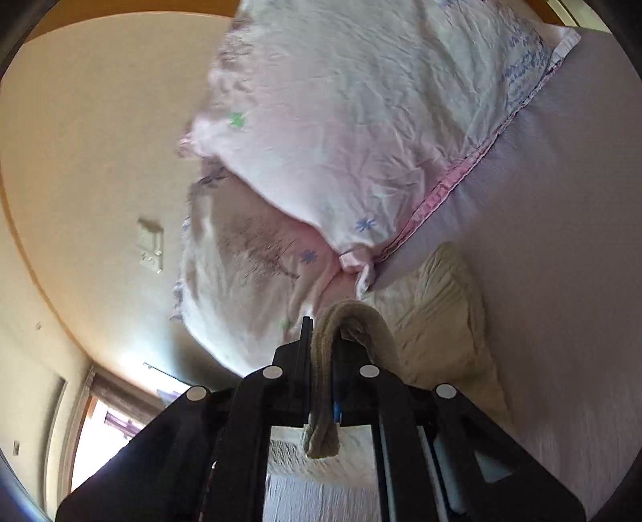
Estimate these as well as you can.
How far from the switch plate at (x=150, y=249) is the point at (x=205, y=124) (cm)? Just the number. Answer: 47.4
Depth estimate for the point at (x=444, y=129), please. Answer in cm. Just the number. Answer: 19.8
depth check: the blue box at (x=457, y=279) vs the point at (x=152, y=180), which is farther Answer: not found
